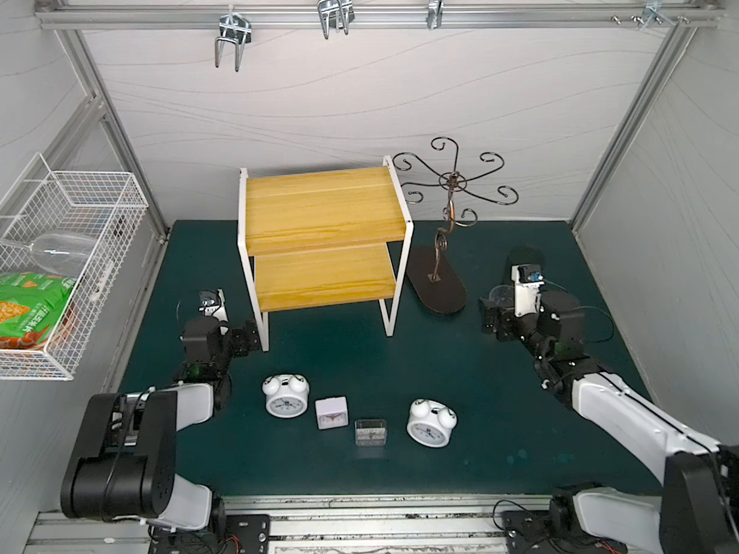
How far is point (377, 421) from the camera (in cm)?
82.4
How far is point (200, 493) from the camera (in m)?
0.631
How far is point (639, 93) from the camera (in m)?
0.970
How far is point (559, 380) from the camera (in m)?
0.644
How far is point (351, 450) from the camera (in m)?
0.848
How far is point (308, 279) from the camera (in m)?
0.918
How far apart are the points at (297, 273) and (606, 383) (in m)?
0.585
